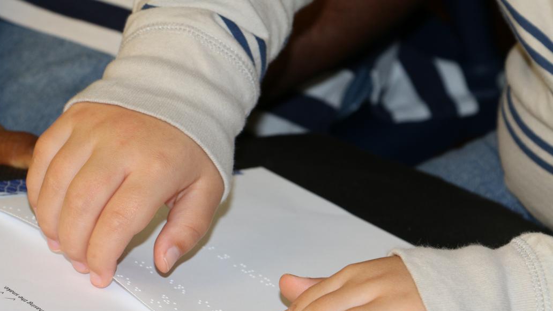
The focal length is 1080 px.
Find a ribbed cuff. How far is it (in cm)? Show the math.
Position in the image: (180, 87)
Edge pixels: (119, 54), (244, 119)
Size in pixels = √((244 − 119)² + (119 − 54)²) = 141 px
True size ≈ 7.5 cm
Depth = focal length × true size / size in pixels = 1080 × 7.5 / 141 = 57.4 cm
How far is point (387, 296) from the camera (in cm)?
48.2
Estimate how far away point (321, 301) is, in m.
0.489
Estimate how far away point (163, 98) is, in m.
0.553
